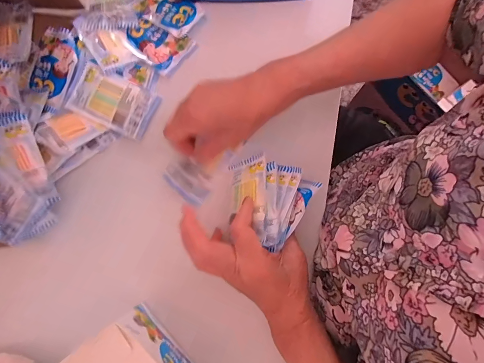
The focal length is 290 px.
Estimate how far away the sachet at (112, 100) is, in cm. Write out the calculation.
Opposite edges: (75, 84), (149, 121)
Actual span ≈ 10.4 cm
Span in pixels = √((149 − 75)² + (121 − 84)²) = 83 px
Depth = focal length × actual span / span in pixels = 290 × 10.4 / 83 = 36.3 cm
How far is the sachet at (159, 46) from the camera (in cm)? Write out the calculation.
Opposite edges: (126, 28), (176, 65)
Actual span ≈ 8.3 cm
Span in pixels = √((176 − 126)² + (65 − 28)²) = 62 px
Depth = focal length × actual span / span in pixels = 290 × 8.3 / 62 = 38.8 cm
